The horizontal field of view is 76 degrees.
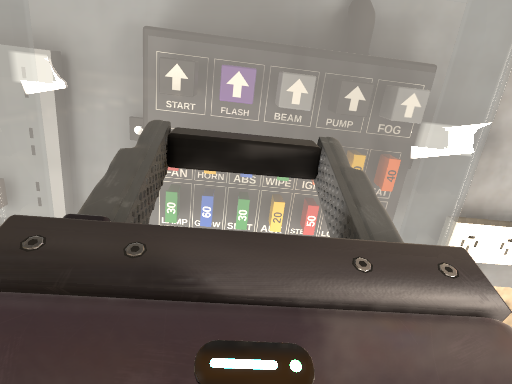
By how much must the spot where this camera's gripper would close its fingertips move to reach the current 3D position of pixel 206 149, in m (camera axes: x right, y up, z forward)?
(-0.016, -0.003, -0.016)

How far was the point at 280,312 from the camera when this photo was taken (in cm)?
6.2

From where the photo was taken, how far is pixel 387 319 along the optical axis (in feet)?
0.206

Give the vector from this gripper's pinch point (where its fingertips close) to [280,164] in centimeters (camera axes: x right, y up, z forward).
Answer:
(1.7, -1.0, -1.2)

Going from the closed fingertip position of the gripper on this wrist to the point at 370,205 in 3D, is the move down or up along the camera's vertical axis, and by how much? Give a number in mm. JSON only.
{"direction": "down", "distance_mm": 27}

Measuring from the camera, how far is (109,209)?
0.097 metres

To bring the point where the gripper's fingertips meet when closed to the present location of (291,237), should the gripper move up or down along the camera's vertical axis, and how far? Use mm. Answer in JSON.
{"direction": "down", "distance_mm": 33}

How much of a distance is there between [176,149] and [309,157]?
2.36 inches

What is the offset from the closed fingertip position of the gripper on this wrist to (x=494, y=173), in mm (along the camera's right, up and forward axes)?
(278, -1, 212)

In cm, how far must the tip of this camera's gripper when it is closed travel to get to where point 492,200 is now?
36.4

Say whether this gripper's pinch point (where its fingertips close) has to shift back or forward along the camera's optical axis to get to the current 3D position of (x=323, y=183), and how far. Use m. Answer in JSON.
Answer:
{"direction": "back", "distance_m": 0.018}

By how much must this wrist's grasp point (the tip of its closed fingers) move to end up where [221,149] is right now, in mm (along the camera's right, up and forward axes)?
(-10, -3, -16)

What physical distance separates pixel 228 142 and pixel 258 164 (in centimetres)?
1.7

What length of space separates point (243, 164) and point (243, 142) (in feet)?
0.033

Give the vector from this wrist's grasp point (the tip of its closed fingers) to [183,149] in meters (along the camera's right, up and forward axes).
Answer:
(-0.026, -0.003, -0.017)

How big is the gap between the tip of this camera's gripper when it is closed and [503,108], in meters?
0.333

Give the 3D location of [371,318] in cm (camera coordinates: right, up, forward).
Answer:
(2.2, -2.4, 6.3)

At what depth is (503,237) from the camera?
38.4 cm

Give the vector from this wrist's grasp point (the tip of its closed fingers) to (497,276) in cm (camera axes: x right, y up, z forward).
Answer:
(32.0, -13.2, 26.4)

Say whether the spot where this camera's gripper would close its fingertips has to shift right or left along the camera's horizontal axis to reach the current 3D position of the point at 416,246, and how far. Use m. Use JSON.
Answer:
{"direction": "right", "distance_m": 0.046}
